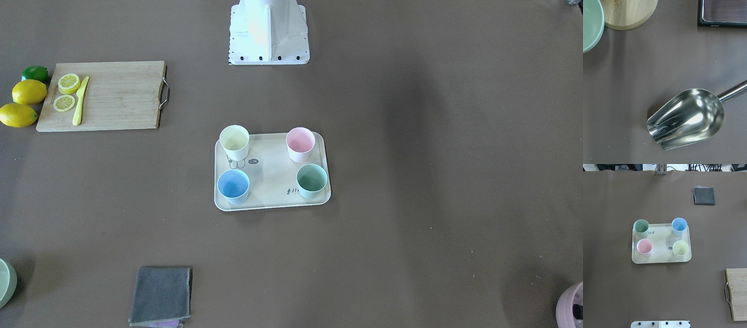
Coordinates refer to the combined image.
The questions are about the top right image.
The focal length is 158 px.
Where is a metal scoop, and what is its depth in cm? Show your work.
Pixel: (688, 118)
Edge pixels: (694, 88), (710, 137)
Size in the image = √((710 − 694)² + (137 − 88)²) = 52 px
True size ≈ 9.3 cm
Distance from the camera = focal length × true size / size in the image = 158 × 9.3 / 52 = 28.3 cm
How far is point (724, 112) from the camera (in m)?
0.281
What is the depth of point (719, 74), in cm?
32.7
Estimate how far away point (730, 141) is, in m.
0.323
